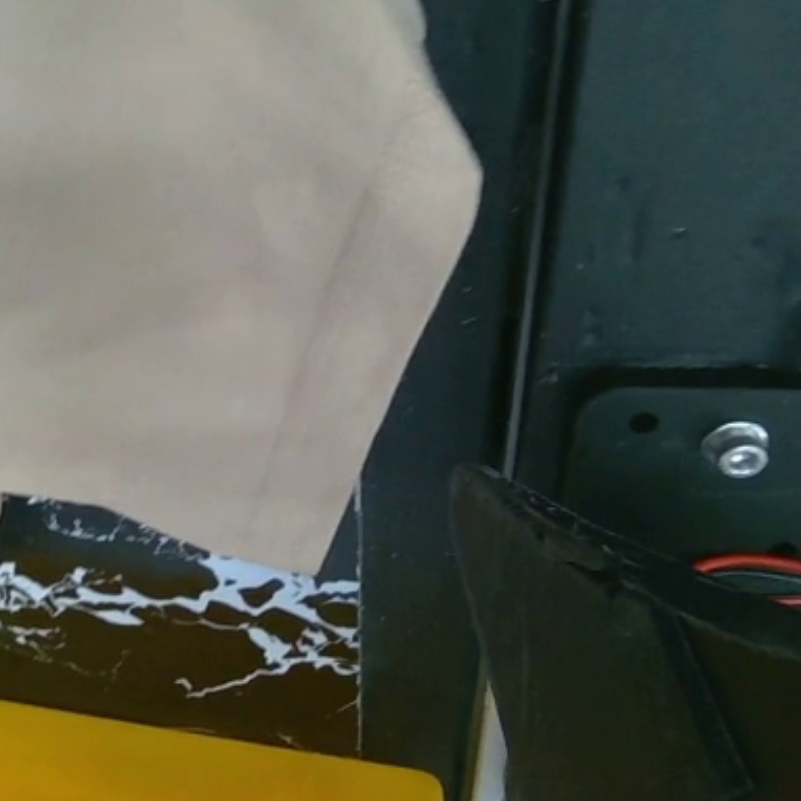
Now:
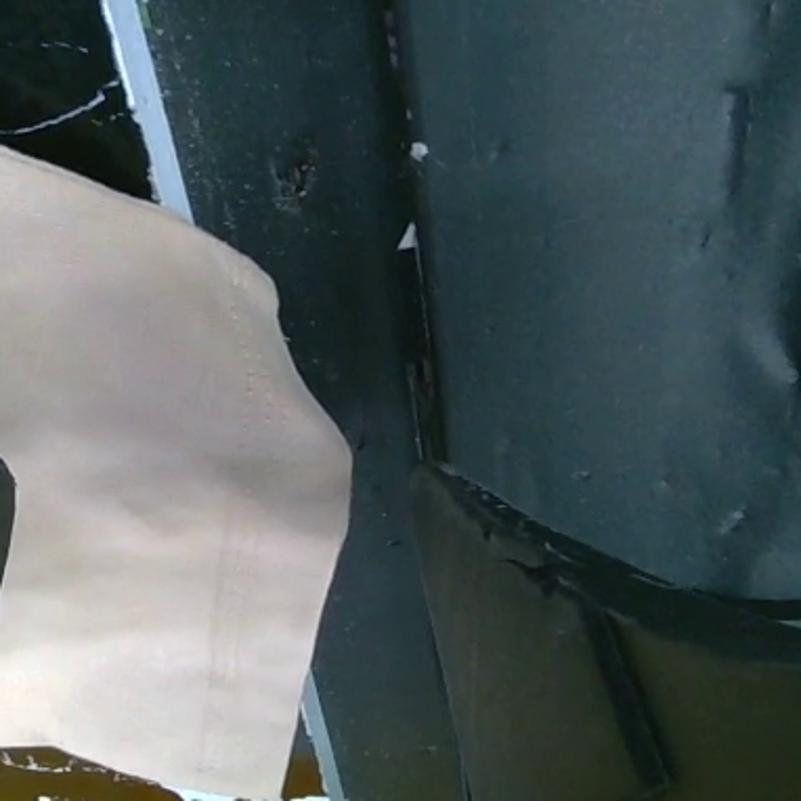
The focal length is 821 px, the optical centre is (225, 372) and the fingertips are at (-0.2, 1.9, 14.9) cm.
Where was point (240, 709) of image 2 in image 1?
[300, 472]
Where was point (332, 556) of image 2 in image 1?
[423, 318]
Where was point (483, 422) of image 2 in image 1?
[597, 170]
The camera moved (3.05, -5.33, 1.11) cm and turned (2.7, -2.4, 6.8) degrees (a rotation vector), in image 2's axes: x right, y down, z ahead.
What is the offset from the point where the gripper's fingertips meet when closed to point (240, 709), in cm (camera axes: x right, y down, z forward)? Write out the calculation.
Match in image 1: (300, 472)
Lens distortion: small
Without the rotation = (300, 472) rotated by (-2.7, 2.4, -6.8) degrees = (349, 500)
Shift in y = 500 - 709 = -209 px
Pixels from centre = 500 - 372 = 128 px
Depth = (focal length × move down - pixels from centre × move ahead) / shift = (821 × (-5.33) - 128 × 1.11) / (-209) = (-4375.93 - 142.08) / (-209) = -4518.01 / (-209) = 21.6 cm
Right of the camera = (x - centre x) × depth / focal length = (240 - 225) × 21.6 / 821 = 0.4 cm
Down from the camera = (y - centre y) × depth / focal length = (709 - 372) × 21.6 / 821 = 8.9 cm
Offset = (right, down, depth) - fingertips = (0.4, 8.9, 21.6) - (-0.2, 1.9, 14.9) = (0.6, 7.0, 6.7) cm
Between the fingers? no
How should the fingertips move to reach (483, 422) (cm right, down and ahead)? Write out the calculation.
Match in image 1: (597, 170)
Lens distortion: small
Without the rotation = (597, 170) rotated by (-2.7, 2.4, -6.8) degrees = (610, 162)
Shift in y = 162 - 422 = -260 px
Pixels from centre = 162 - 372 = -210 px
Depth = (focal length × move down - pixels from centre × move ahead) / shift = (821 × (-5.33) - (-210) × 1.11) / (-260) = (-4375.93 - (-233.1)) / (-260) = -4142.83 / (-260) = 15.9 cm
Right of the camera = (x - centre x) × depth / focal length = (483 - 225) × 15.9 / 821 = 5.0 cm
Down from the camera = (y - centre y) × depth / focal length = (422 - 372) × 15.9 / 821 = 1.0 cm
Offset = (right, down, depth) - fingertips = (5.0, 1.0, 15.9) - (-0.2, 1.9, 14.9) = (5.2, -0.9, 1.0) cm
Between the fingers? no
